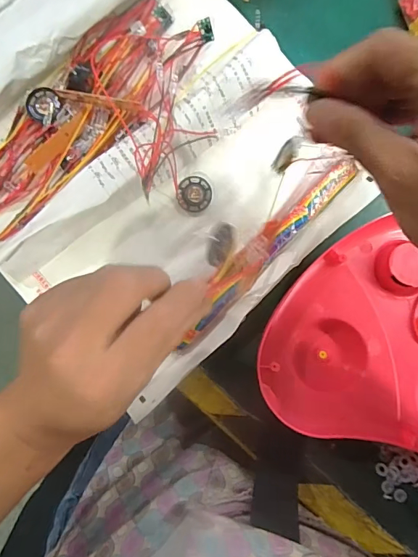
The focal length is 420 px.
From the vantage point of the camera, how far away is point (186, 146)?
0.322 m

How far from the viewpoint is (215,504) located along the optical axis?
310 millimetres

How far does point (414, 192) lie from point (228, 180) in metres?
0.182

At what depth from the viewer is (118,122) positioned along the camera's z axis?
334 mm

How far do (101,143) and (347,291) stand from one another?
223 mm

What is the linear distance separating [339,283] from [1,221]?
273 millimetres

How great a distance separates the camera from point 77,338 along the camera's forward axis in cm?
19.9

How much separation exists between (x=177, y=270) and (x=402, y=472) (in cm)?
24.1

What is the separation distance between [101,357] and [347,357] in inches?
8.02

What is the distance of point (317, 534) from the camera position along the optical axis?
0.308 metres

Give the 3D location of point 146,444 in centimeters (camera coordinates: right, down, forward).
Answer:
(-6.0, 15.9, 40.3)

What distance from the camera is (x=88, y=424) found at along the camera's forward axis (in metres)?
0.216

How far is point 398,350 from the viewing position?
317 millimetres

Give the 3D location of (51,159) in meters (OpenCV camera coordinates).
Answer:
(-0.127, -0.097, 0.341)

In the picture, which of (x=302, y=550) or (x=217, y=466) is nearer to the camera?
(x=302, y=550)

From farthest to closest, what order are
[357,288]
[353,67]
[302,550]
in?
[357,288]
[302,550]
[353,67]

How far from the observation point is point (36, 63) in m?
0.330

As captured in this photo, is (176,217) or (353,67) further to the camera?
(176,217)

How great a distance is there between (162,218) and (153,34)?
0.512 feet

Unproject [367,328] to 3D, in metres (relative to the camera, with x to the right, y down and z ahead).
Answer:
(0.120, 0.038, 0.319)

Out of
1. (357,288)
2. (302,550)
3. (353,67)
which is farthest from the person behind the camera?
(357,288)

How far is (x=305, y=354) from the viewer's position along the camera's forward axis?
1.087 feet
